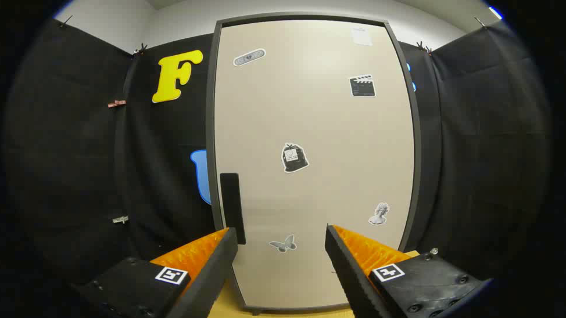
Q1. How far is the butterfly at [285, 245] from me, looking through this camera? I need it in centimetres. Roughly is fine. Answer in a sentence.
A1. In camera coordinates, the butterfly at [285, 245] has a depth of 32 centimetres.

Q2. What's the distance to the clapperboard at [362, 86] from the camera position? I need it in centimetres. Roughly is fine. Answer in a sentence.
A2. The clapperboard at [362, 86] appears at a camera distance of 29 centimetres.

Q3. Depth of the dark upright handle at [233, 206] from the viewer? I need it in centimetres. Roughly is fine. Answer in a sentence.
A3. The dark upright handle at [233, 206] lies at roughly 32 centimetres from the camera.

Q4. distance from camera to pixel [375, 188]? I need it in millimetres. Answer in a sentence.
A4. The z-distance from the camera to pixel [375, 188] is 302 millimetres.

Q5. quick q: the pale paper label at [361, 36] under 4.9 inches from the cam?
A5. No.

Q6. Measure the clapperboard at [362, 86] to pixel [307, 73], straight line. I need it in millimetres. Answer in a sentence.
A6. Going straight from the clapperboard at [362, 86] to pixel [307, 73] covers 101 millimetres.

